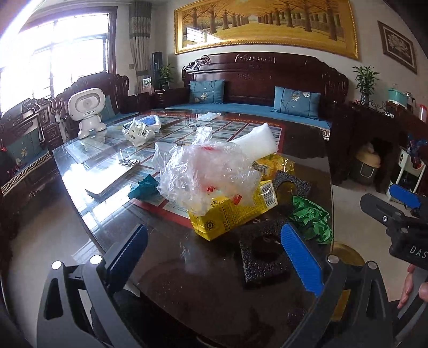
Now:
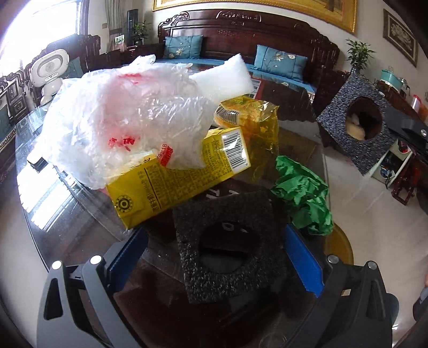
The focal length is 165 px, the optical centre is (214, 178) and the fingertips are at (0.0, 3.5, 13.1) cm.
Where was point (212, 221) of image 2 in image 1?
[259, 235]
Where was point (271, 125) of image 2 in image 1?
[290, 175]
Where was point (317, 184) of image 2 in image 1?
[320, 212]
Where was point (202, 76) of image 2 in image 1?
[244, 142]
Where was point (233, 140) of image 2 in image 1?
[267, 188]
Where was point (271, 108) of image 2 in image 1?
[290, 163]
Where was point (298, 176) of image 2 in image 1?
[307, 208]
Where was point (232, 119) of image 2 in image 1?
[264, 172]
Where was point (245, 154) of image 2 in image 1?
[274, 197]
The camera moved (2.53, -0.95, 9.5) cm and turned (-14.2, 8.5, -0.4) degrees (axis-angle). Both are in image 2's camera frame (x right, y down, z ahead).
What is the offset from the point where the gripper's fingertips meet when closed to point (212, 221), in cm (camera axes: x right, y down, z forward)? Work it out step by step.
In image 1: (259, 235)
Lens distortion: too large to triangulate
Depth ≈ 10.6 cm
Right of the camera = (x - centre x) * depth / focal length = (212 - 214) * 10.6 / 165 = -0.1 cm
Down from the camera = (y - centre y) * depth / focal length = (221 - 178) * 10.6 / 165 = 2.8 cm
From the fingertips = (right, down, depth) - fingertips = (-0.1, 2.8, 10.6) - (0.0, 3.5, 13.1) = (-0.1, -0.7, -2.5) cm
Would the fingertips close on that exact spot? maybe
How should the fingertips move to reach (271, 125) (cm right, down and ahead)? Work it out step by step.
In image 1: (290, 175)
Lens distortion: too large to triangulate
Depth ≈ 18.6 cm
Right of the camera ≈ 7.0 cm
Down from the camera ≈ -6.5 cm
From the fingertips = (right, down, depth) - fingertips = (7.0, -6.5, 18.6) - (0.0, 3.5, 13.1) = (7.0, -10.0, 5.5) cm
Would the fingertips close on that exact spot? no
